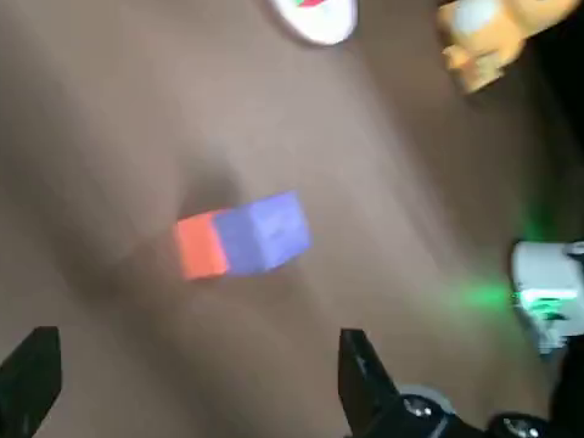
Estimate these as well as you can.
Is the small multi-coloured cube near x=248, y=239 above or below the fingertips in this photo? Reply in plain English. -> In the photo, the small multi-coloured cube near x=248, y=239 is above the fingertips.
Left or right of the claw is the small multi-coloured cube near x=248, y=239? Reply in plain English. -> With the gripper as reference, the small multi-coloured cube near x=248, y=239 sits to the right.
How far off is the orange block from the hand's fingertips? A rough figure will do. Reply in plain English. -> Right now, the orange block is 32 centimetres from the gripper tips.
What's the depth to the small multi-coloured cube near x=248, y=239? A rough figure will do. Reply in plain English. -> The depth of the small multi-coloured cube near x=248, y=239 is 43 centimetres.
